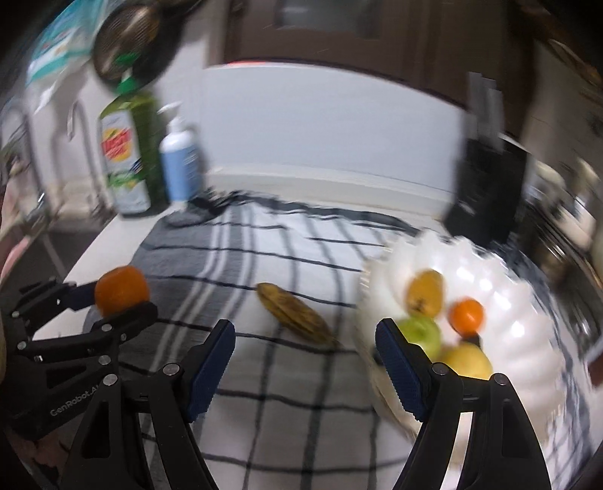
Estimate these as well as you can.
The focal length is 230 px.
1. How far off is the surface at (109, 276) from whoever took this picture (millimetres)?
Somewhere near 121 millimetres.
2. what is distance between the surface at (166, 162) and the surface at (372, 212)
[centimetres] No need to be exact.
~38 centimetres
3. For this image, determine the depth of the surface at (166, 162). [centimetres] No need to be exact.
31 centimetres or so.
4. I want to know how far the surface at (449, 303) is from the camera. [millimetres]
I'd estimate 256 millimetres.
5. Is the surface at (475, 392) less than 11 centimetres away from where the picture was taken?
Yep
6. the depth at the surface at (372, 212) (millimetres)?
Close to 421 millimetres.
